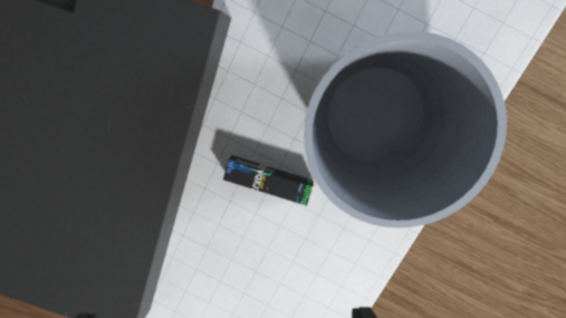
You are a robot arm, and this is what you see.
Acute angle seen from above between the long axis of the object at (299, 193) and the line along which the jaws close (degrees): 19
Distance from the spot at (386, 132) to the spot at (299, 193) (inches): 2.3
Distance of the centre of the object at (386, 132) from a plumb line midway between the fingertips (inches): 3.0
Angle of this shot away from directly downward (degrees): 11
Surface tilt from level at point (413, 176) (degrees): 81
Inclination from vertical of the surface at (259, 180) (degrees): 90
